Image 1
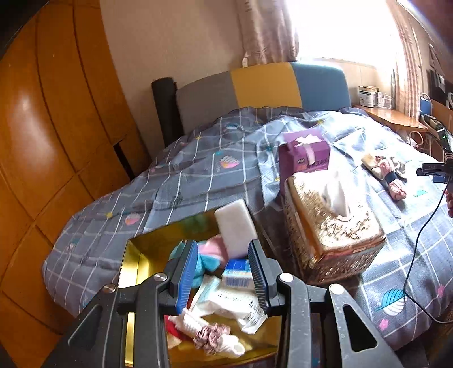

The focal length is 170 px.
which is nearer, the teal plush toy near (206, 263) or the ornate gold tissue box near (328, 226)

The ornate gold tissue box is nearer the lens.

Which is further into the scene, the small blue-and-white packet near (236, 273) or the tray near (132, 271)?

Looks like the tray.

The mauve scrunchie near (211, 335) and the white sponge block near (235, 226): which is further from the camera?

The white sponge block lies farther out.

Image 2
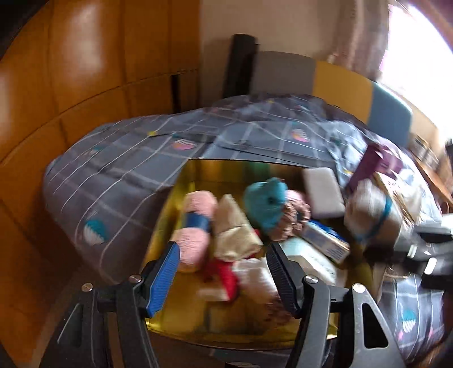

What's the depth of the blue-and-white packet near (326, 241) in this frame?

The camera is 192 millimetres from the blue-and-white packet near (326, 241).

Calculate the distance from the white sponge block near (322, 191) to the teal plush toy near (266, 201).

Approximately 105 millimetres.

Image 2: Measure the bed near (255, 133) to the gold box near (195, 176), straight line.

It's about 255 millimetres.

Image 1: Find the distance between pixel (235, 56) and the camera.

That's 925 millimetres.

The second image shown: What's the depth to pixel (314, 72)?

I'd estimate 707 millimetres.

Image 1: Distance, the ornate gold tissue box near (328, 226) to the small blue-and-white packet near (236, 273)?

Roughly 138 millimetres in a straight line.

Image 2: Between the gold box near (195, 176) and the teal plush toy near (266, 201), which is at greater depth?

My answer is the gold box.

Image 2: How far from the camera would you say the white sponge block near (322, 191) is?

The white sponge block near (322, 191) sits about 248 millimetres away.

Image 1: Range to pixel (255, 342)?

180 millimetres from the camera.

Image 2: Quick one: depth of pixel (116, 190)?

319 millimetres, roughly.

